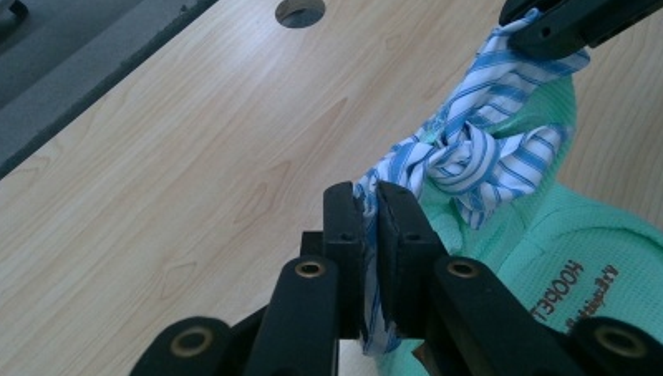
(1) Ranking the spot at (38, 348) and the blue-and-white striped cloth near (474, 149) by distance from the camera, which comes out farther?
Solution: the spot at (38, 348)
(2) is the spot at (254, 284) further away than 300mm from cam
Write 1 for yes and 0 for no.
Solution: 0
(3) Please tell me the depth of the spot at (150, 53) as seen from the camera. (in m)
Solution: 1.098m
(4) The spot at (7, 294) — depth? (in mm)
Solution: 247mm
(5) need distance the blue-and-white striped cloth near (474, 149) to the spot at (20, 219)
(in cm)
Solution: 33.0cm
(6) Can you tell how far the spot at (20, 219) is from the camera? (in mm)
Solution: 273mm
